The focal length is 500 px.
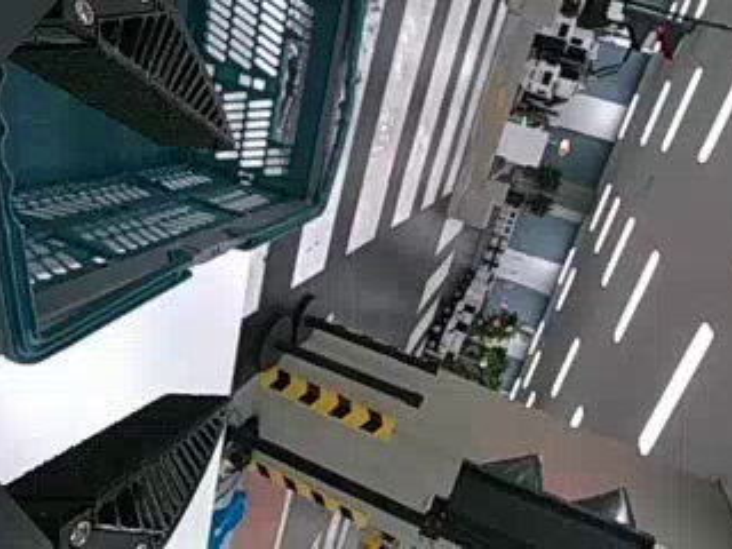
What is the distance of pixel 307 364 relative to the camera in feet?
9.69

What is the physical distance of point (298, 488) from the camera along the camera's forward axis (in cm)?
295.8

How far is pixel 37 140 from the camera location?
36.3 centimetres

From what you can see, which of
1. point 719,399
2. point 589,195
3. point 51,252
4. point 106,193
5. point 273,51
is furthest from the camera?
point 589,195

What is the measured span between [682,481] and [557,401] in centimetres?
579.9

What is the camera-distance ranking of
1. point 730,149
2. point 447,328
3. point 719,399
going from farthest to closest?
point 447,328, point 730,149, point 719,399

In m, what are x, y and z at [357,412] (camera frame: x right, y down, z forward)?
(-0.038, 0.750, 2.702)

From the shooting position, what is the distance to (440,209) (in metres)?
6.06

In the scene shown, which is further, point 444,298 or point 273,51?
point 444,298

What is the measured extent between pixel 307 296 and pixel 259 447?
4.059 ft

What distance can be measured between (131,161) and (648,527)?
9.307 feet

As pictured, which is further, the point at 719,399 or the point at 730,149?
the point at 730,149

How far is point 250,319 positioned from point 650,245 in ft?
18.68

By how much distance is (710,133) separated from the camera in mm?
5295

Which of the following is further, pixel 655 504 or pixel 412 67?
pixel 412 67

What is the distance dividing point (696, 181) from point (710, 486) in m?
3.79

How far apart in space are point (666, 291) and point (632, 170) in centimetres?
537.5

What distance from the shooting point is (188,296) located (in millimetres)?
603

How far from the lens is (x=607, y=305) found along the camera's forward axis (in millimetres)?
7393

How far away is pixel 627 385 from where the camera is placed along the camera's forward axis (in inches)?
198.53

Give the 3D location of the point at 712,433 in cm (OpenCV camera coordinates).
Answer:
(229.3, 105.7, 308.3)

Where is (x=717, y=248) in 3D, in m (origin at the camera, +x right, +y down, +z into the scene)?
(3.084, -0.231, 4.087)

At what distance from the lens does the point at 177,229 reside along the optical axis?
355 mm
